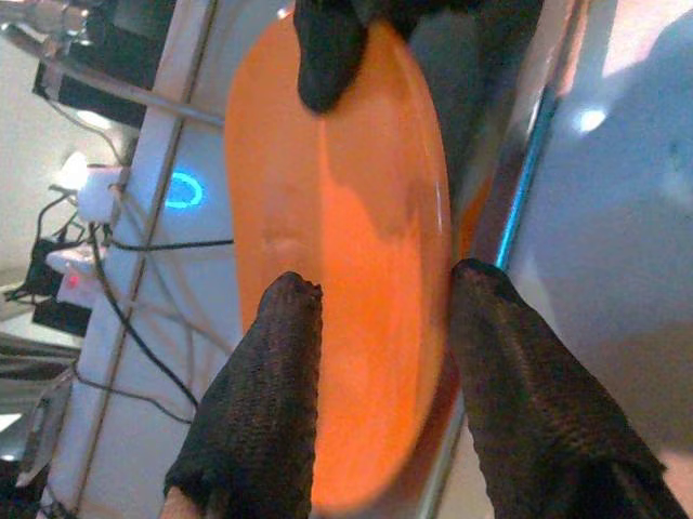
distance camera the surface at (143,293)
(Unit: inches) 21.2 inches
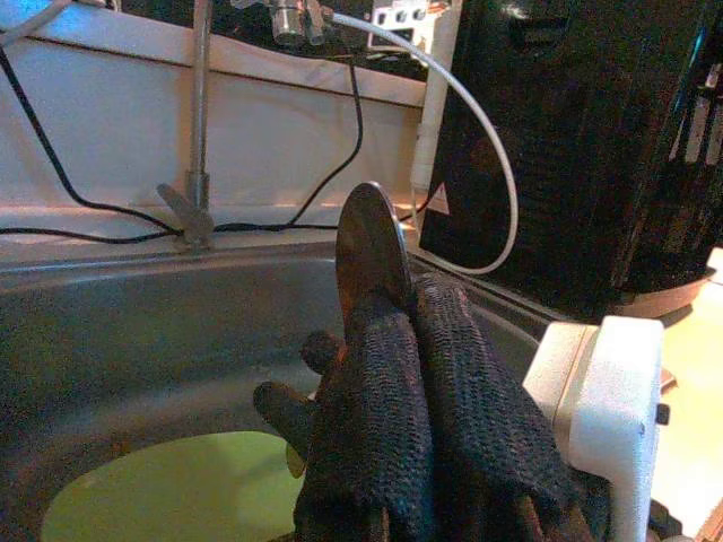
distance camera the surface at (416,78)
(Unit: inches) 27.3 inches
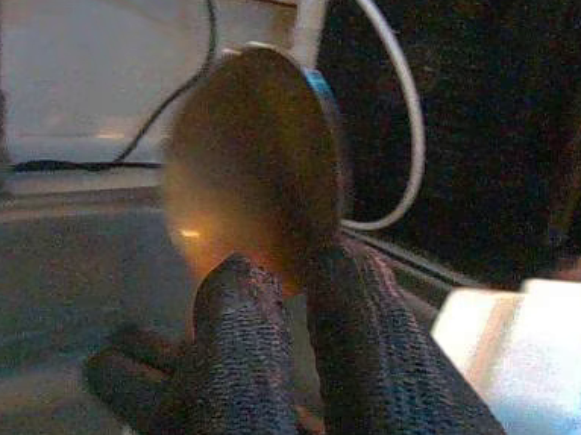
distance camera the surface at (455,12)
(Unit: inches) 20.3 inches
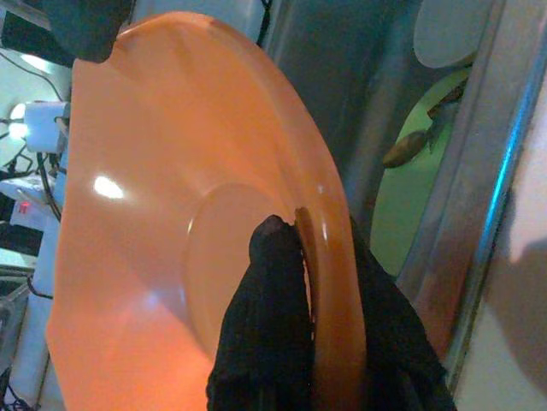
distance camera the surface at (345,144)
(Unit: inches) 19.0 inches
